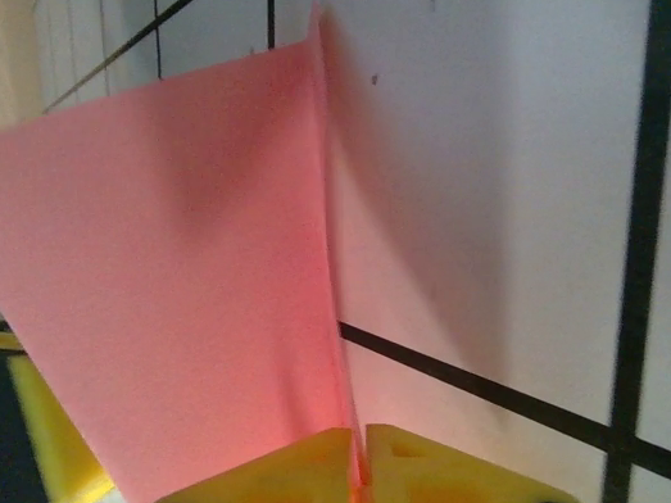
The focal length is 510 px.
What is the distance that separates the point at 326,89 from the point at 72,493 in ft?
0.35

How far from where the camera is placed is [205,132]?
112 mm

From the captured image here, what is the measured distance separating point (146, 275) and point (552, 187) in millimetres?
83

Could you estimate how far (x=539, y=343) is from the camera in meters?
0.08

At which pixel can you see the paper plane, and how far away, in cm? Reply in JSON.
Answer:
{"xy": [166, 273], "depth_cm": 11.3}

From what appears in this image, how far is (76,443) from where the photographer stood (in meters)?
0.11

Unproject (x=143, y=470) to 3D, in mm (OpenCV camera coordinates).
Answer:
(-44, 50, 114)

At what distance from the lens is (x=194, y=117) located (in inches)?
4.35

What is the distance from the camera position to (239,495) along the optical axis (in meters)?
0.07

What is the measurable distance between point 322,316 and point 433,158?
0.05 metres

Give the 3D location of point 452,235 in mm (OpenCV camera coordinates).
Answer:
(21, -3, 92)

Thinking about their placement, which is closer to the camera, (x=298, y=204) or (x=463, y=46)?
(x=463, y=46)

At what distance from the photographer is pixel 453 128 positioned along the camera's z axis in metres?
0.09

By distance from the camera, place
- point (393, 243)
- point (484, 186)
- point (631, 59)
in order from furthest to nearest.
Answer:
point (393, 243)
point (484, 186)
point (631, 59)

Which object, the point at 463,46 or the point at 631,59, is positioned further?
the point at 463,46

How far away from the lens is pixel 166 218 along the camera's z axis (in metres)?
0.11

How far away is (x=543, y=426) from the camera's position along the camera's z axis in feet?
0.26

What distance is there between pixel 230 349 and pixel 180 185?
39 millimetres
